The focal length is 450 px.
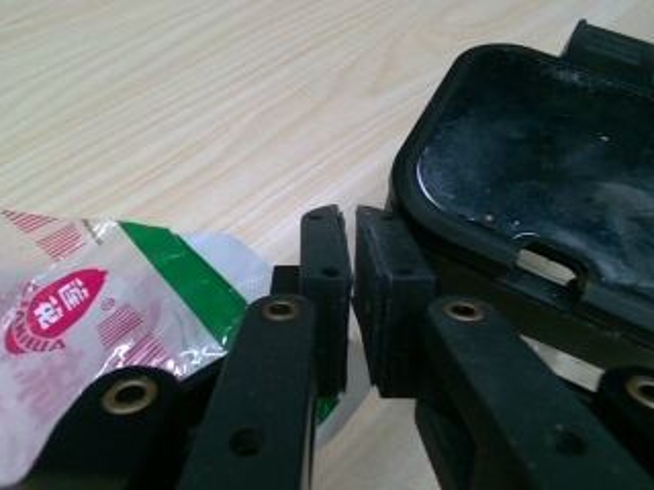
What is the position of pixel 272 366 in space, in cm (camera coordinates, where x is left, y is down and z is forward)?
(0.8, 1.7, 6.1)

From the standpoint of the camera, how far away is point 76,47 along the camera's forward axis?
0.831 feet

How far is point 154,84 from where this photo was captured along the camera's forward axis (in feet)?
0.783

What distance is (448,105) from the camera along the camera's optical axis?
115 mm

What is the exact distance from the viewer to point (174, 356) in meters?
0.104

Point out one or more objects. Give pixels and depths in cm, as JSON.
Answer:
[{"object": "bag", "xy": [39, 329], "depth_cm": 11.4}, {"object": "lid", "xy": [583, 172], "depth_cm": 10.4}]

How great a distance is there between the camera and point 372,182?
0.688ft

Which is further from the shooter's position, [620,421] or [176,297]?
[176,297]

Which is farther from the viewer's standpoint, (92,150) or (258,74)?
(258,74)

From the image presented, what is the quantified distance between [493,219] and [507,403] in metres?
0.050

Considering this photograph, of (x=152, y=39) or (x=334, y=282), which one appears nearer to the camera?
(x=334, y=282)

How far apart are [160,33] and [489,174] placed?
24.0 cm

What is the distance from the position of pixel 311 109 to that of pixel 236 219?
8.0 centimetres

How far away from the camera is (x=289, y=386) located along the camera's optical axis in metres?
0.057

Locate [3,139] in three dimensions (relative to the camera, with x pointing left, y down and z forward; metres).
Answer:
(0.158, -0.051, 0.212)

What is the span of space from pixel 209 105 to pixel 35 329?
153mm

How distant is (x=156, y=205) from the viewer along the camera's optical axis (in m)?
0.195

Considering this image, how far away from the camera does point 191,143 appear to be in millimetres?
217
